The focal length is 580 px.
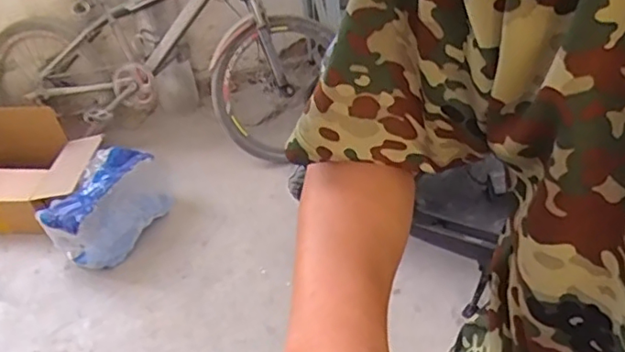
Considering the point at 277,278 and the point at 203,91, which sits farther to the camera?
the point at 203,91

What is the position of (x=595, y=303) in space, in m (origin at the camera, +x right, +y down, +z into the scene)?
(0.157, 0.071, 0.320)

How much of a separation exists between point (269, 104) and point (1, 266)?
3.525 feet

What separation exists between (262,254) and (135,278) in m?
0.39

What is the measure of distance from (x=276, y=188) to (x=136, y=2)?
85.6 cm

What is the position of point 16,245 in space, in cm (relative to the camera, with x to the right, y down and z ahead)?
(-98.0, 22.9, 191.4)

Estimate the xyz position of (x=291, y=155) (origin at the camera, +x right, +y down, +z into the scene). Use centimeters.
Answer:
(-1.5, -1.5, 40.7)

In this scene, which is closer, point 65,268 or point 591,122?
point 591,122

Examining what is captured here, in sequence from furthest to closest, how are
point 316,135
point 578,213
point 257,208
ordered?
point 257,208 > point 316,135 > point 578,213

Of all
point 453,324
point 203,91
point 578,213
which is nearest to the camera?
point 578,213

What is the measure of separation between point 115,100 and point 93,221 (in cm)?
59.9

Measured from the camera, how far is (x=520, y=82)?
0.939 ft

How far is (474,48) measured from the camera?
303mm

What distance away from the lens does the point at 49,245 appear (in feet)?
6.17

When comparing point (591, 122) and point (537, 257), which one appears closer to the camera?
point (591, 122)

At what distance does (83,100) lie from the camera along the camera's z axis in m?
2.21

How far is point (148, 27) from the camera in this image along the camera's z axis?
7.107 feet

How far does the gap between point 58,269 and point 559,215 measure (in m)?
1.76

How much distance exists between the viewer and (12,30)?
7.117 ft

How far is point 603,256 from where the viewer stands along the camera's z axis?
0.986ft

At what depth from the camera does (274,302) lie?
1.61m

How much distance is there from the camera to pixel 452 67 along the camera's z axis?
329 millimetres

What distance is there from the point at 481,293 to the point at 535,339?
4.034ft
